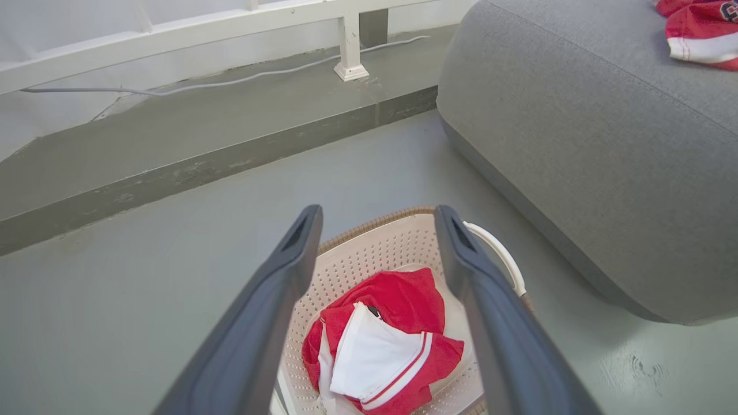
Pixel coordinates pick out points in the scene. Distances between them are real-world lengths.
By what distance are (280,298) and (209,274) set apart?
0.482 m

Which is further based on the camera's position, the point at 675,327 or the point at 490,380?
the point at 675,327

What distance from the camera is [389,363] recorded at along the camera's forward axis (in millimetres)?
343

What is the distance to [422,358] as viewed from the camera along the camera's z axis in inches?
14.00

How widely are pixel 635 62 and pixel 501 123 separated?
170mm

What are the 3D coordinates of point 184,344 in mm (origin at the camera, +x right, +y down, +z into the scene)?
(-274, 219, 407)

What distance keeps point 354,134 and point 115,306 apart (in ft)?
1.826

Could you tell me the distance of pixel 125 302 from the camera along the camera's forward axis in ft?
1.446

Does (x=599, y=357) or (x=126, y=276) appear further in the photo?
(x=126, y=276)

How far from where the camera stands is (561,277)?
0.476 metres

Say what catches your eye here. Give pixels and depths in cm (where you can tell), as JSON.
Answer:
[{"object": "pale cable", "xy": [231, 83]}, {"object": "basket", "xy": [369, 253], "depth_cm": 40.6}, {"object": "raised concrete step", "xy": [201, 167], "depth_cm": 55.4}, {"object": "seat", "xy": [576, 143], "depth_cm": 34.0}, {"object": "clothing", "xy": [404, 299], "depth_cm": 42.8}]

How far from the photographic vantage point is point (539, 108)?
36.9 cm

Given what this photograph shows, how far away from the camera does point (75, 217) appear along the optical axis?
0.497 metres

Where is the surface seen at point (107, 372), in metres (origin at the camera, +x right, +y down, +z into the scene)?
(-0.377, 0.253, 0.381)

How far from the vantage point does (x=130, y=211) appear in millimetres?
541

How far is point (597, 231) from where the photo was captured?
1.164 ft

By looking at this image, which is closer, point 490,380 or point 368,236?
point 490,380

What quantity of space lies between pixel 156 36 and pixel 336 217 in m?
0.450
